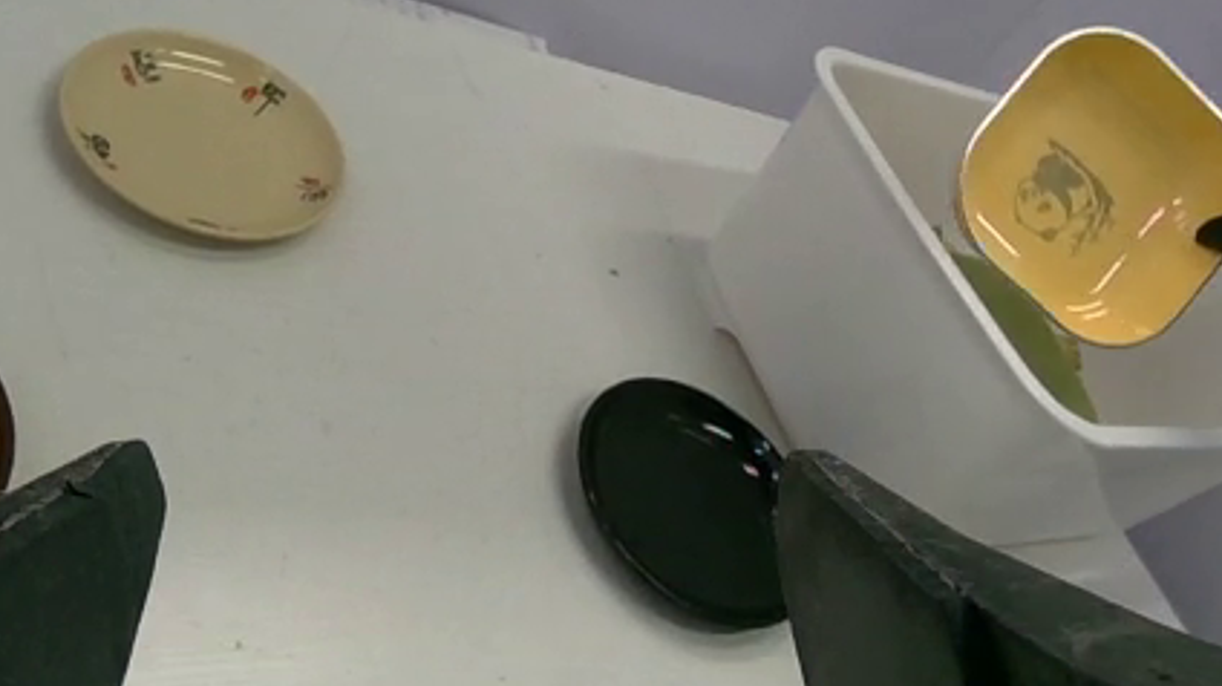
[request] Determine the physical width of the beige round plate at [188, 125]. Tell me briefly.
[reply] Just about 0.149 meters.
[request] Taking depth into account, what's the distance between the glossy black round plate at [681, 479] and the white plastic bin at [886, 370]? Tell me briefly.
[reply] Best guess: 0.122 meters.
